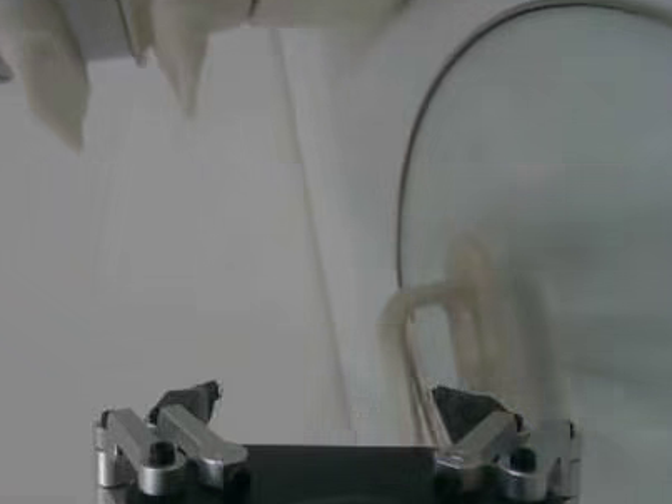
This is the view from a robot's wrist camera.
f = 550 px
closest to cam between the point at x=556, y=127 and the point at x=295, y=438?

The point at x=556, y=127

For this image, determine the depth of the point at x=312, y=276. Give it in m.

0.603 m

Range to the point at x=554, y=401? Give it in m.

0.249 m

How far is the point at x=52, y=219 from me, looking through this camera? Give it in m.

0.546 m

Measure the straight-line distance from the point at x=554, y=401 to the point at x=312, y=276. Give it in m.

0.377 m

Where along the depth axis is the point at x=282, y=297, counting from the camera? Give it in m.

0.597 m

